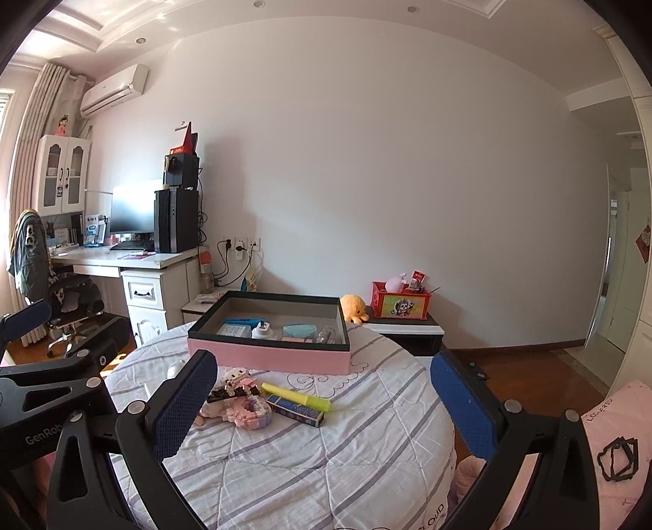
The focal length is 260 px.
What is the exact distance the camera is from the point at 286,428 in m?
0.274

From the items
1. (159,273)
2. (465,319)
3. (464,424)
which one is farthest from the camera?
(465,319)

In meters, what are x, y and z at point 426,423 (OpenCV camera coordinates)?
(0.138, 0.211, 0.279)

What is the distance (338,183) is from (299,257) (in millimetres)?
520

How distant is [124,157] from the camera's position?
1.474 m

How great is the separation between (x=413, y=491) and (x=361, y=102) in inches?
71.73

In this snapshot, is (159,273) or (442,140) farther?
(442,140)

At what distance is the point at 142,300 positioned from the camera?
1094 millimetres

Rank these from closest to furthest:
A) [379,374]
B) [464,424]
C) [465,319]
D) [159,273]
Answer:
[464,424]
[379,374]
[159,273]
[465,319]

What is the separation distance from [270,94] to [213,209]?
2.908 feet

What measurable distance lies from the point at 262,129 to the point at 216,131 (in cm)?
33.5

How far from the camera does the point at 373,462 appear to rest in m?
0.219

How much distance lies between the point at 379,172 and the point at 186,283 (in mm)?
1343

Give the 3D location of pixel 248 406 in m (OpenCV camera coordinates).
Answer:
(-0.102, 0.184, 0.288)

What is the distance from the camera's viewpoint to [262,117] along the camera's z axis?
4.769 feet

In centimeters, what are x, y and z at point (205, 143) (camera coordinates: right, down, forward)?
(-81.9, -84.3, 147.5)

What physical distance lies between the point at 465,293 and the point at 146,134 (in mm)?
2715

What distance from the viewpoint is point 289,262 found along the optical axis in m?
1.607

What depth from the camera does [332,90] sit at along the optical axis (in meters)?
1.421

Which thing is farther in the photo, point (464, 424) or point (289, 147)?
point (289, 147)

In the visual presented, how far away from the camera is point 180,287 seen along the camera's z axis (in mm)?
1260

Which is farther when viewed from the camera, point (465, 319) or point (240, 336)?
point (465, 319)

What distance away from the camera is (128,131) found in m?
1.438
